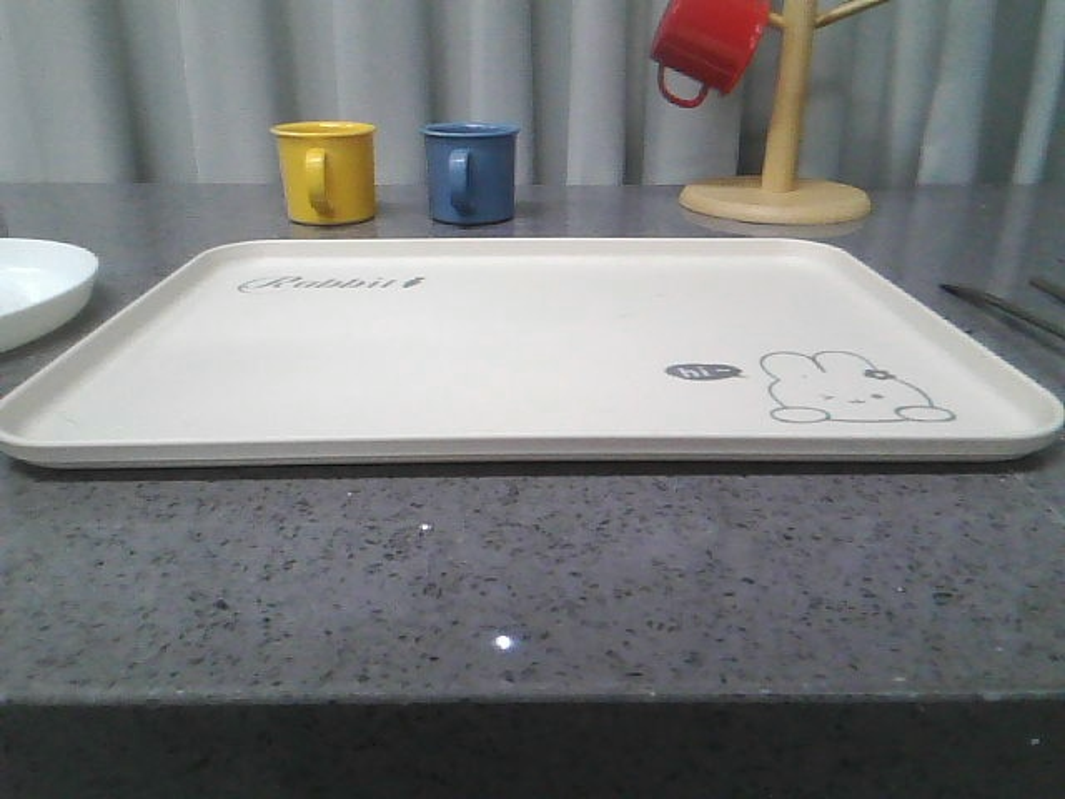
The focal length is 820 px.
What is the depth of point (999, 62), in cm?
81.2
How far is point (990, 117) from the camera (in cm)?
82.9
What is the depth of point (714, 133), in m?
0.756
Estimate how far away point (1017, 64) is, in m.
0.792
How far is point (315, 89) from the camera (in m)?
0.814
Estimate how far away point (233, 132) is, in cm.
75.7
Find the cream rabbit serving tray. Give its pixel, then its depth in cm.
(907, 375), 34.7 cm
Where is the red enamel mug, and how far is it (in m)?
(718, 44), 0.609 m
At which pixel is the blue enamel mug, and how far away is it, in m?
(471, 165), 0.593 m
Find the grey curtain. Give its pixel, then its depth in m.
(907, 92), 0.811 m
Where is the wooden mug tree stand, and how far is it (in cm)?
(779, 195), 66.7 cm
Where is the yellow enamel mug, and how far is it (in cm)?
(330, 167), 59.0 cm
